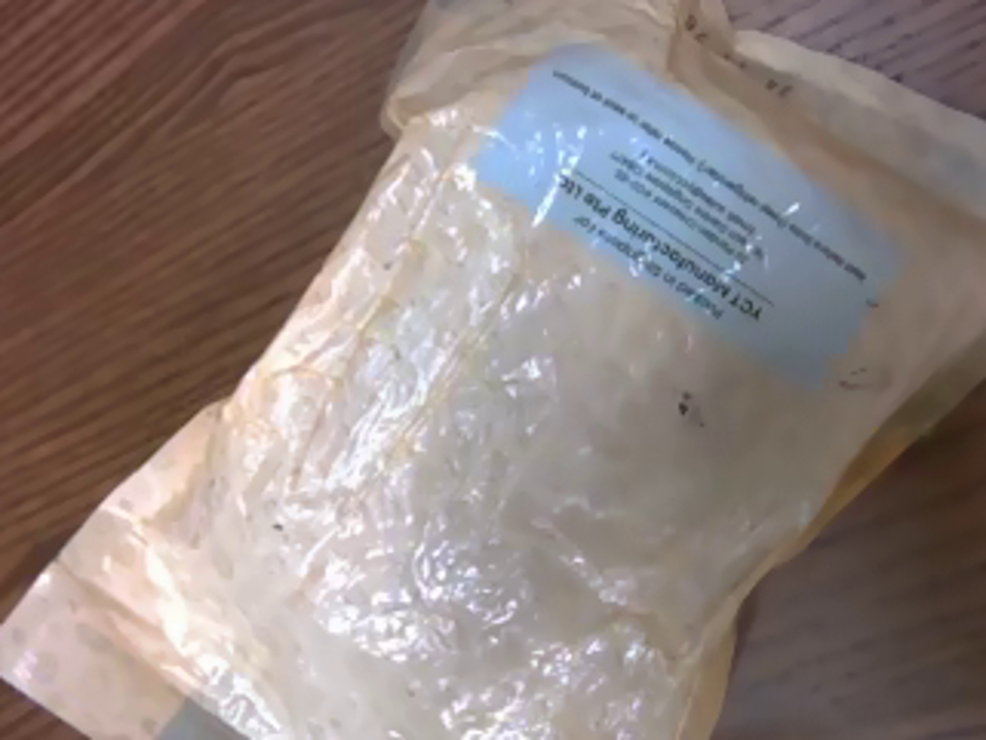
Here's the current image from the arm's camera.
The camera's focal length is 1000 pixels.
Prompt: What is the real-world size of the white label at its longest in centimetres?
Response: 7.6

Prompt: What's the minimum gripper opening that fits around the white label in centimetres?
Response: 3.2

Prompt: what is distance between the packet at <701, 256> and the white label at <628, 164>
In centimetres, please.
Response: 2.2

